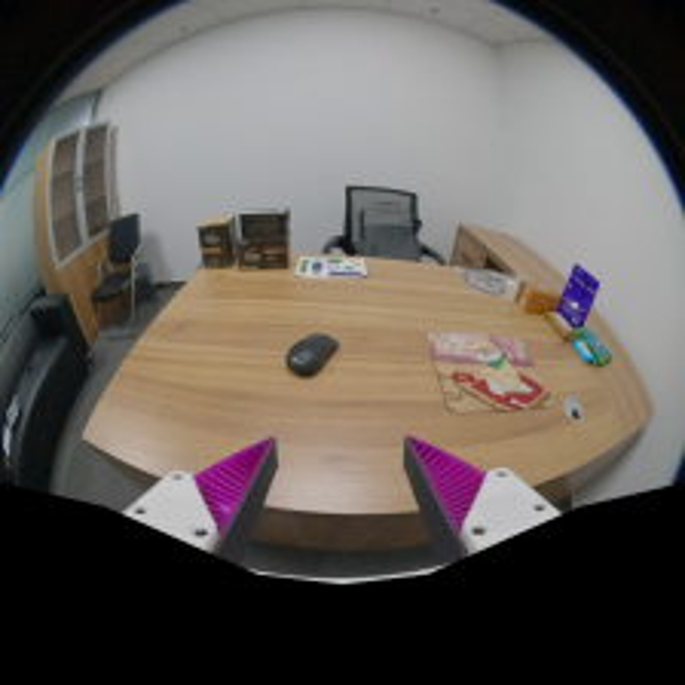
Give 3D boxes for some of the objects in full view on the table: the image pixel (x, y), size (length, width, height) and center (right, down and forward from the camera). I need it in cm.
1. black computer mouse: [307, 356]; [9.5, 5.6, 2.9]; [-5.3, 2.0, 45.8] cm

